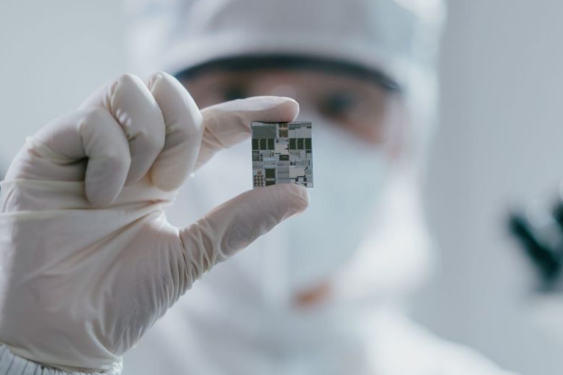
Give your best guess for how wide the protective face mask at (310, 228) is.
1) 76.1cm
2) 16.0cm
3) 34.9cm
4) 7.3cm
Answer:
2)
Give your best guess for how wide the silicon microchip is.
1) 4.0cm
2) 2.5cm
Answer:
2)
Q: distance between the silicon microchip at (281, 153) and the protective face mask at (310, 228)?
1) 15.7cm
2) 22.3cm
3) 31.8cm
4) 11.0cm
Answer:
3)
